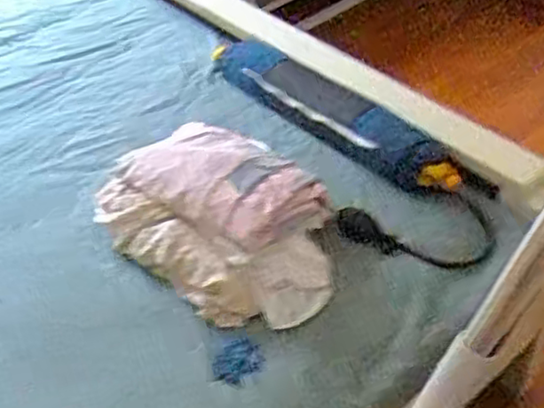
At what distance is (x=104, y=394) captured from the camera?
834 millimetres

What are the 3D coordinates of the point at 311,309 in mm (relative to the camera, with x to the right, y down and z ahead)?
(51, 134, 895)

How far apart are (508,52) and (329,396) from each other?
2.331 ft

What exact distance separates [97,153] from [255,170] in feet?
1.10

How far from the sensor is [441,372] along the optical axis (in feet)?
1.55

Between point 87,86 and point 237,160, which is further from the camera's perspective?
point 87,86

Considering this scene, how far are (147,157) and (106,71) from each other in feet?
1.34

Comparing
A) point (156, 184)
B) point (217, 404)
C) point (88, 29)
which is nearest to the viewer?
point (217, 404)

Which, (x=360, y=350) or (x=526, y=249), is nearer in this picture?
(x=526, y=249)

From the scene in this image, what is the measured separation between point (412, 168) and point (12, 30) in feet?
2.83

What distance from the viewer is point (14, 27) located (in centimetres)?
141.7

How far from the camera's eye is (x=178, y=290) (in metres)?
0.93

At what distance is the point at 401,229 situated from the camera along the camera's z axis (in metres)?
0.98

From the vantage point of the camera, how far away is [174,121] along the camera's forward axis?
4.046ft

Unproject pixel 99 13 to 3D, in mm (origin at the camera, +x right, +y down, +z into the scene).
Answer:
(-349, -386, 1445)

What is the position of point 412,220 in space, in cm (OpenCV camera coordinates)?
(19.9, 2.3, 99.0)

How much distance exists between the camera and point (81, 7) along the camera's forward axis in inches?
58.38

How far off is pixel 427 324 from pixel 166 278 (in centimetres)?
34.5

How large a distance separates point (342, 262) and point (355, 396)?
7.36 inches

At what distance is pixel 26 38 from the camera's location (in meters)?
1.40

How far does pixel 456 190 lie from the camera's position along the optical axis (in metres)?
1.00

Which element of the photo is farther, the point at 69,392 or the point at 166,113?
the point at 166,113

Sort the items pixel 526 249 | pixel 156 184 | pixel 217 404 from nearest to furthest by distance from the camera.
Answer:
pixel 526 249 < pixel 217 404 < pixel 156 184
